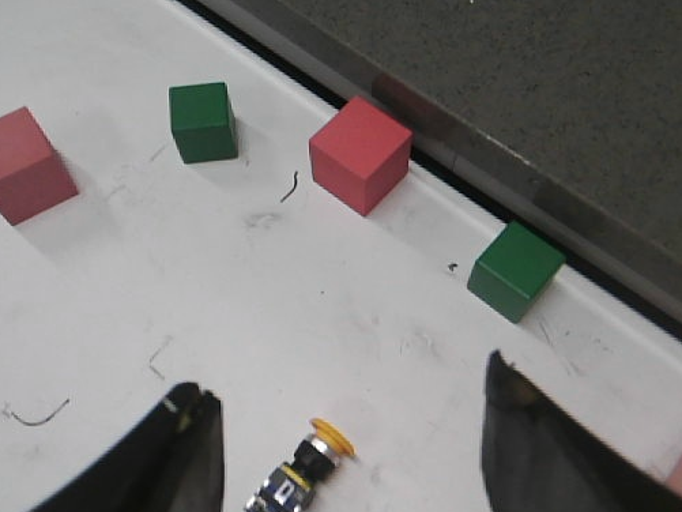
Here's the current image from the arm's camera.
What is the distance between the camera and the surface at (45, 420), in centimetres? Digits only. 48.9
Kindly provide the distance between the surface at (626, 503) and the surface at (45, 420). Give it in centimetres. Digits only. 49.0
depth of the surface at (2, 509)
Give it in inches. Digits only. 18.2
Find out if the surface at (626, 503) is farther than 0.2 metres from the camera Nope.
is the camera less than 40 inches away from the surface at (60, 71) Yep.
